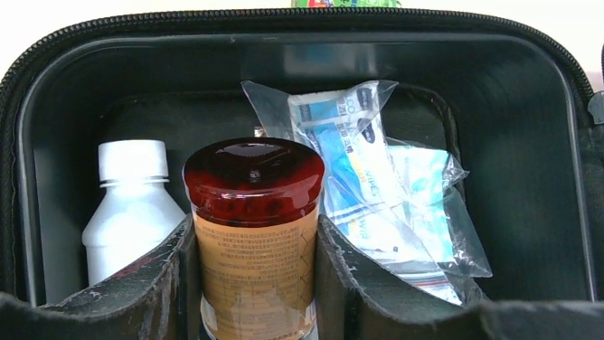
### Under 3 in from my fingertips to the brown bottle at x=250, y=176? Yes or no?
yes

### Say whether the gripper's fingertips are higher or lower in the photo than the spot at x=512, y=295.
higher

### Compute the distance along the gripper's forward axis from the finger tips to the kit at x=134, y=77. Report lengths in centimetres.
roughly 5.6 cm

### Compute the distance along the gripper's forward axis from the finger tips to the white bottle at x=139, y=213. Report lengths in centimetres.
roughly 0.8 cm

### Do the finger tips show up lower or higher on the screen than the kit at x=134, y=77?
lower

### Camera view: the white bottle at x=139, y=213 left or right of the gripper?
left

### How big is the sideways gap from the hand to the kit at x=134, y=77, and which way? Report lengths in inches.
2.1 in to the left

